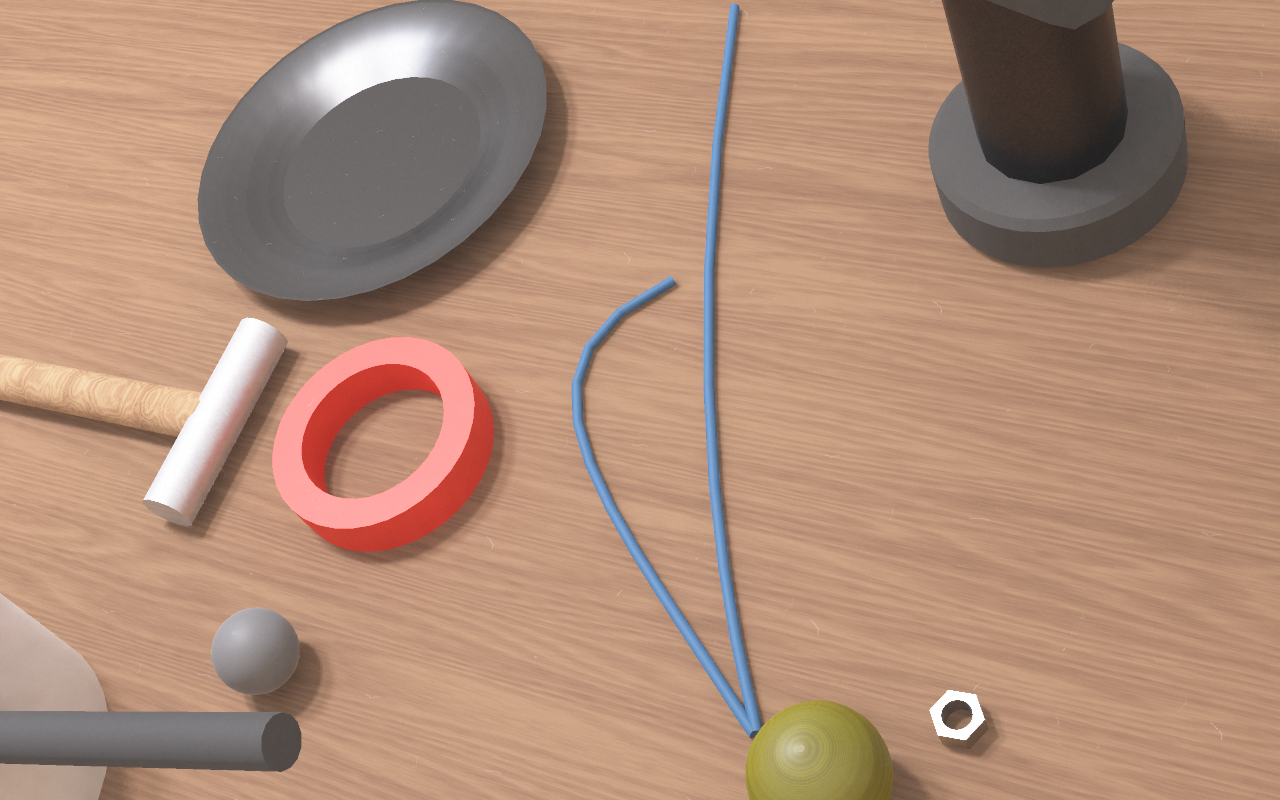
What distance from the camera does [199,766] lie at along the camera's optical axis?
0.660 meters

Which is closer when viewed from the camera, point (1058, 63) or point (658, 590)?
point (1058, 63)

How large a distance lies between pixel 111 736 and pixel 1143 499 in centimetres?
42.7

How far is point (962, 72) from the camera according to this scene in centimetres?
74.4

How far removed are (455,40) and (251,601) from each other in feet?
1.142

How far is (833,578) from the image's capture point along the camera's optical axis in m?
0.737

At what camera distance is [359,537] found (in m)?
0.814

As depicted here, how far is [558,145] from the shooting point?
36.61 inches

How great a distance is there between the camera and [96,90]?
1091 mm

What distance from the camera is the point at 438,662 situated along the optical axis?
780 millimetres

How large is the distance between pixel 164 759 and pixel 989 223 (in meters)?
0.417

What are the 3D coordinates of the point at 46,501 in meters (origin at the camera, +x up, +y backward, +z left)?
(-0.054, -0.914, 0.315)

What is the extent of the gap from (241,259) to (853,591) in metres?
0.404

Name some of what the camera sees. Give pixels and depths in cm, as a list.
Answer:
- plate (372,150): 97.0 cm

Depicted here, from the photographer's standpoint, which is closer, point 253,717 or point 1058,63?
point 253,717

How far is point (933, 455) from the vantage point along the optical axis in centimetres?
75.3

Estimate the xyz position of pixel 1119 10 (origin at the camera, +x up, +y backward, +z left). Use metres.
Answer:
(0.193, -0.852, -0.237)

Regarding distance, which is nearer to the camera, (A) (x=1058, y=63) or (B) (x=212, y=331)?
(A) (x=1058, y=63)
